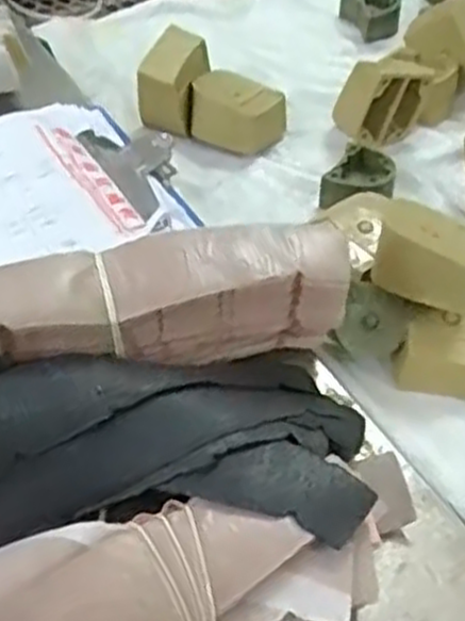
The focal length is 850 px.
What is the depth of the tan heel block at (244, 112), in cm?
56.2
